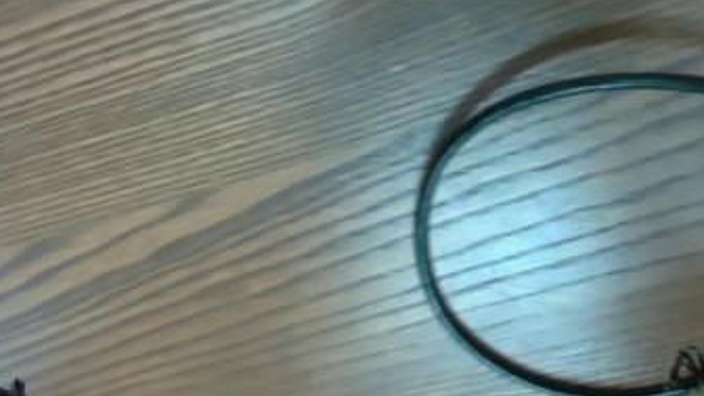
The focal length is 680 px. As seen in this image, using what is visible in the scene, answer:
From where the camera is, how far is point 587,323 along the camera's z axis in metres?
0.250

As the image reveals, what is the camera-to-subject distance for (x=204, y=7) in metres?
0.211

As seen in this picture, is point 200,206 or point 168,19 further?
point 200,206

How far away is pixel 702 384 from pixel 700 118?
0.113 metres

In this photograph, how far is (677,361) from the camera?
25.2 centimetres

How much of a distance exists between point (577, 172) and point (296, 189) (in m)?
0.095

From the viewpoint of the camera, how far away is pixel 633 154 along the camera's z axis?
0.692 feet

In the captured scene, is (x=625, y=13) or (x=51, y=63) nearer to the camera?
(x=625, y=13)

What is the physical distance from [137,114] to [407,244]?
10.5 centimetres

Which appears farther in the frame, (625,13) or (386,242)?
(386,242)

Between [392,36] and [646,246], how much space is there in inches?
4.39

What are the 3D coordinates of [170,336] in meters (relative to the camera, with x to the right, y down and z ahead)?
(-0.076, 0.058, 0.292)

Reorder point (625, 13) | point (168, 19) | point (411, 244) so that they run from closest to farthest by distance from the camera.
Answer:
1. point (625, 13)
2. point (168, 19)
3. point (411, 244)

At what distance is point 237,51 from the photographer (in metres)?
0.216

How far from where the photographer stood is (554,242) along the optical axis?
0.233 metres

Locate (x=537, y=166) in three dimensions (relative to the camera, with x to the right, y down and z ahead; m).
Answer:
(0.060, -0.010, 0.219)

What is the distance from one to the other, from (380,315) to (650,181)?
111mm

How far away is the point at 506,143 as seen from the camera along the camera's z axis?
0.712 feet

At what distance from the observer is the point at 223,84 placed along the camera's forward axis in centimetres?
22.4

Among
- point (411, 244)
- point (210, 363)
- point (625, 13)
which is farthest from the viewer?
point (210, 363)

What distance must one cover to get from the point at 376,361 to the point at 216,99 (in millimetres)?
124

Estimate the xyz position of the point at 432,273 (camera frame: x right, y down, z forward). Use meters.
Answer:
(0.030, 0.027, 0.250)

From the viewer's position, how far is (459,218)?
23.5 centimetres
